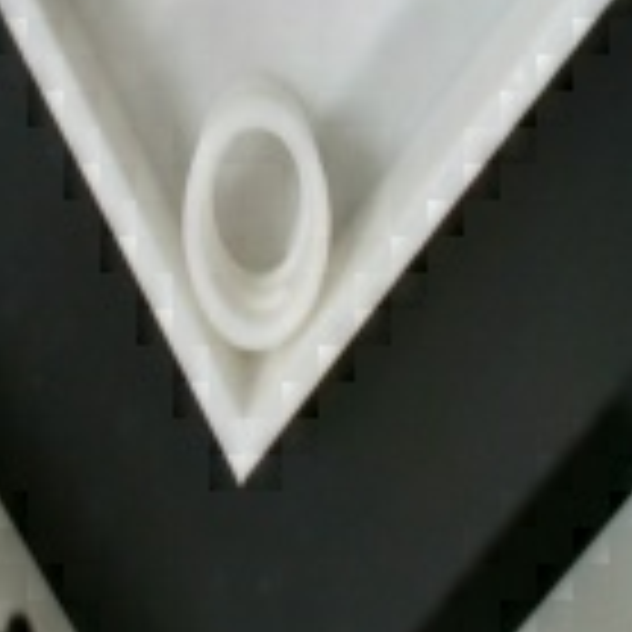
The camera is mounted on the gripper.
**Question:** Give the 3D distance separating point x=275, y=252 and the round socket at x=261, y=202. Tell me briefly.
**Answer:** Around 0.8cm.

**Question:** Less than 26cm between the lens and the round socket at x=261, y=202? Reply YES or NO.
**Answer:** YES

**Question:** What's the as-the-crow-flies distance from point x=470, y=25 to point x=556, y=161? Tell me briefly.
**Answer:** I get 3.1cm.

